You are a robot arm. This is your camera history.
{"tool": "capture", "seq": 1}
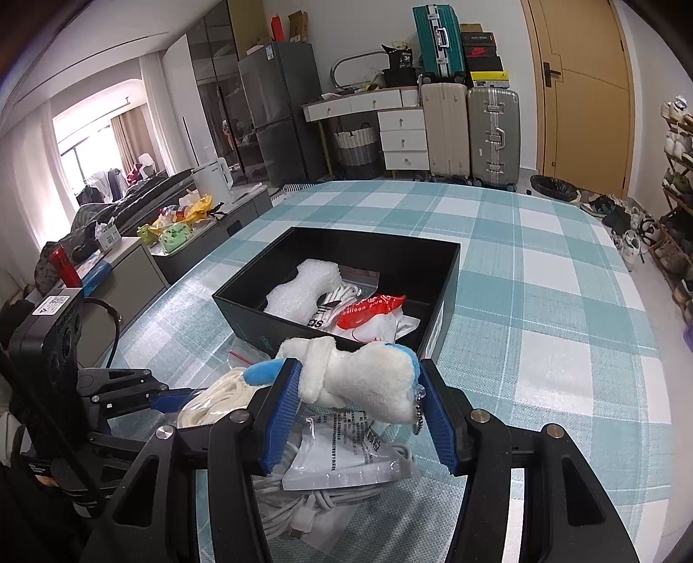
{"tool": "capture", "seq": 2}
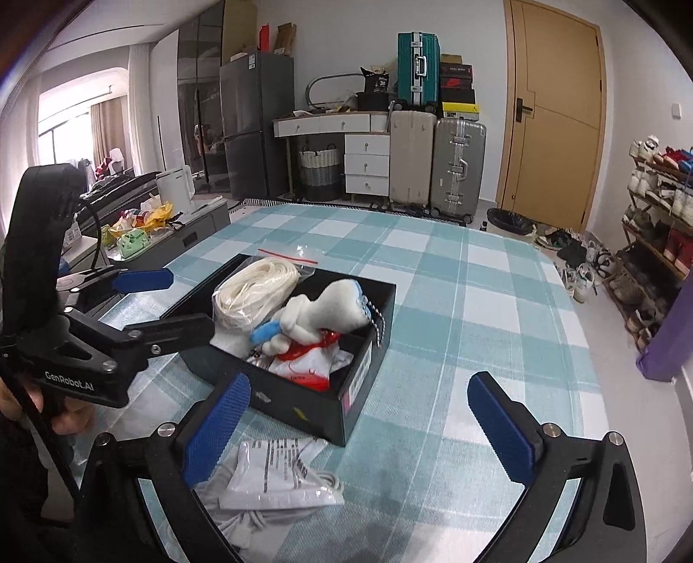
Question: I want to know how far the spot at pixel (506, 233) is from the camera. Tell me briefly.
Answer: Roughly 1.00 m from the viewpoint.

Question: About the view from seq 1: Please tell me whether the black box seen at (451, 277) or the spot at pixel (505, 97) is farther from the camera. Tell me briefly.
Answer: It's the spot at pixel (505, 97).

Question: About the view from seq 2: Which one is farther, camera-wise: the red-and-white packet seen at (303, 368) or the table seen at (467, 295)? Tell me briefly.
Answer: The more distant is the table.

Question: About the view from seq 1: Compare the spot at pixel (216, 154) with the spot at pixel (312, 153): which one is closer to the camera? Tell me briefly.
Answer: Going with the spot at pixel (312, 153).

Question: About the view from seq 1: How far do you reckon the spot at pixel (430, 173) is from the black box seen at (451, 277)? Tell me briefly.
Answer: Roughly 1.89 m in a straight line.

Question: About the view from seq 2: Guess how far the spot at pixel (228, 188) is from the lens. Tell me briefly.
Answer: 2.34 m or so.

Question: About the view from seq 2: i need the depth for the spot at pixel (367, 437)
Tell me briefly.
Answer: Estimated at 0.19 m.

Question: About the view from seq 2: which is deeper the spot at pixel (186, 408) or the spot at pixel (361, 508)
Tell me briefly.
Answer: The more distant is the spot at pixel (186, 408).

